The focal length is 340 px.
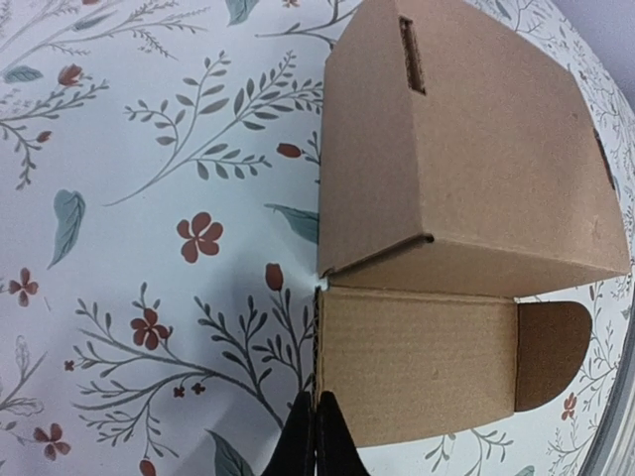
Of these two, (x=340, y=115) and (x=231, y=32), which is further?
(x=231, y=32)

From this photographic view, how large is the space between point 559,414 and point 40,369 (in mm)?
255

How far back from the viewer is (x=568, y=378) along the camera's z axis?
106 mm

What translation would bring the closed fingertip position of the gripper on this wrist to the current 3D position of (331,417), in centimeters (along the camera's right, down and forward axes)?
(0.4, -0.6, -1.6)

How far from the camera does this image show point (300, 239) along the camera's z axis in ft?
0.40

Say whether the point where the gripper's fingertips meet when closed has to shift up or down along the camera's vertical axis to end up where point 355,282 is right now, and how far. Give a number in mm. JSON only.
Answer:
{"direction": "up", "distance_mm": 37}

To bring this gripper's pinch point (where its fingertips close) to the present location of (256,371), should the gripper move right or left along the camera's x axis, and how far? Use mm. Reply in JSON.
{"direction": "left", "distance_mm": 20}

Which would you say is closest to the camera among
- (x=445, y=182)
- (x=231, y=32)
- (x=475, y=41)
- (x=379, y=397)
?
(x=445, y=182)

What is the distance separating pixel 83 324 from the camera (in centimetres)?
9.1

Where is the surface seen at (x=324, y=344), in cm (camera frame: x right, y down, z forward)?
(0.3, 3.8, 11.2)

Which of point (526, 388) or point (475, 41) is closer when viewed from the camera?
point (475, 41)

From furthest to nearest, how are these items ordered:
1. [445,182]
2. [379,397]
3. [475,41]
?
[379,397], [475,41], [445,182]

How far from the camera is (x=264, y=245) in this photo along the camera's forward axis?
0.12 meters

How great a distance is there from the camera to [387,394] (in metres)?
0.12

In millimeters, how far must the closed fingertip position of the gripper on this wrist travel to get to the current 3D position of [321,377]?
18

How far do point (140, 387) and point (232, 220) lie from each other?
0.216ft

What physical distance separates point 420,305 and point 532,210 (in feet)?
0.20

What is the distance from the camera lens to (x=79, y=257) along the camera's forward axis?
9.6cm

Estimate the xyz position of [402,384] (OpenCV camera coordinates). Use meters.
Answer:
(0.033, 0.057, 0.117)

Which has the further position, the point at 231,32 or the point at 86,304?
the point at 231,32

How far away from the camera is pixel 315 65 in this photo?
14.4 cm

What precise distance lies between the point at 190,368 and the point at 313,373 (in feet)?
0.14

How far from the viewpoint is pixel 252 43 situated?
137 mm

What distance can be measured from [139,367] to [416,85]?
0.378ft

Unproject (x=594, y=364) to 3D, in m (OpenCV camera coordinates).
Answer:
(0.193, 0.091, 0.166)

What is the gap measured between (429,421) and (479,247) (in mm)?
90

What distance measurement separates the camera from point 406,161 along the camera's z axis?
70 mm
